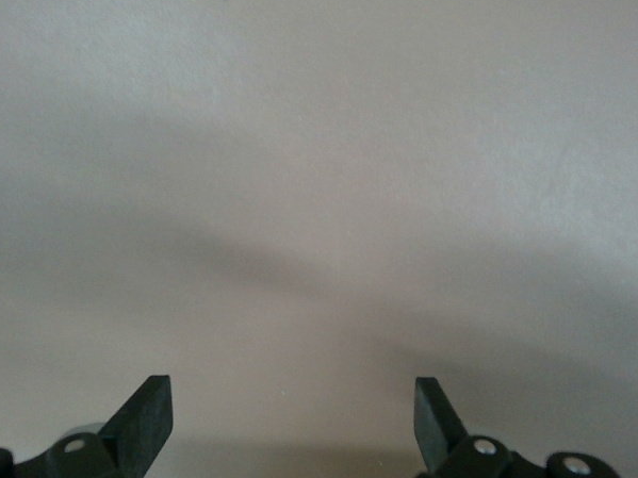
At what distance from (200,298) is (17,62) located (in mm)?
210

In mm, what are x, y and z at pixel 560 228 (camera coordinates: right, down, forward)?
(165, -7, 280)

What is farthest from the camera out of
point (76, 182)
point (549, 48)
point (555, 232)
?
point (76, 182)

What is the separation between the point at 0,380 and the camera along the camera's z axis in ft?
1.11

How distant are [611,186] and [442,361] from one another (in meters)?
0.17

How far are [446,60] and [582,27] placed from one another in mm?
83

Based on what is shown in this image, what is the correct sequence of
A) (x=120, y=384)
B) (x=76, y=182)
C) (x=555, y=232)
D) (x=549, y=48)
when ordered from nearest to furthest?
(x=549, y=48) → (x=555, y=232) → (x=76, y=182) → (x=120, y=384)

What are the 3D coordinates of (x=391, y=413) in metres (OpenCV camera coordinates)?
(0.056, 0.135, 0.317)

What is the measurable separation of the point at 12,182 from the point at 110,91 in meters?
0.10

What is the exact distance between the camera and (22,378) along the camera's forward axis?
0.34m

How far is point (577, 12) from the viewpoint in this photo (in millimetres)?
254

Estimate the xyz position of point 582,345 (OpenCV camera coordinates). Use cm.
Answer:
(19.0, 7.7, 29.5)

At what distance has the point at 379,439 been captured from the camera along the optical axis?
0.32m

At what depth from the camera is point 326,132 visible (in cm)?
28.0

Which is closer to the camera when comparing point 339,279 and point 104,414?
point 339,279

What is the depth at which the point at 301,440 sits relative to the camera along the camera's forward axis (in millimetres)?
328

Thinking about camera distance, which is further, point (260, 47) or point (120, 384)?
point (120, 384)

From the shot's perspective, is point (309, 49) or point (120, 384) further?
point (120, 384)

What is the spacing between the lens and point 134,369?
32.7cm

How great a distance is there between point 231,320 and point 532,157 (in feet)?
0.79

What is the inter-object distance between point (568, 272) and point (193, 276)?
0.27 m

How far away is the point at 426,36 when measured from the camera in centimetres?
26.4

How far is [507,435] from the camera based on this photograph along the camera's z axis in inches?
12.33
